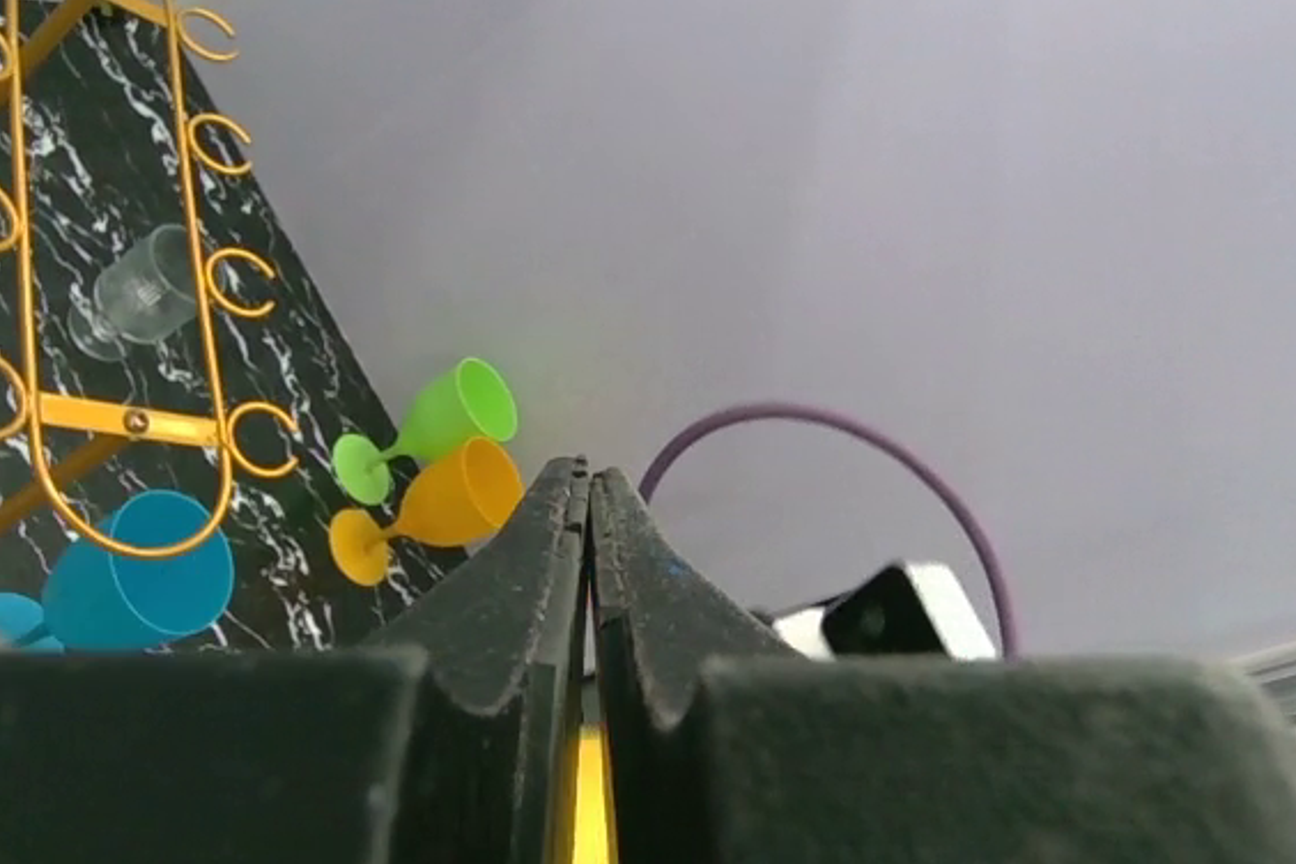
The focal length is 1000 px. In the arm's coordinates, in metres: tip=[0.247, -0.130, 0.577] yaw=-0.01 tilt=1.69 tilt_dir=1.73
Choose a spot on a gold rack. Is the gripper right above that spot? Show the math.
Gold rack: at (120, 423)
Going straight down, the gripper lands: left of the image
Gap right in the image ≈ 0.010 m
Gap up in the image ≈ 0.167 m
Image right, in the arm's axes = (cos(yaw), sin(yaw)) = (cos(-0.01), sin(-0.01)) = (1.000, -0.010)
Image up, in the arm's axes = (-sin(yaw), cos(yaw)) = (0.010, 1.000)
Move = gap right · image right + gap up · image up = 0.010 · (1.000, -0.010) + 0.167 · (0.010, 1.000) = (0.012, 0.167) m
Target = tip + move = (0.247, -0.130) + (0.012, 0.167) = (0.259, 0.037) m
Length of the move = √(0.012² + 0.167²) = 0.167 m
Lined up (within 0.02 m)? 0.167 ≥ 0.02, so no
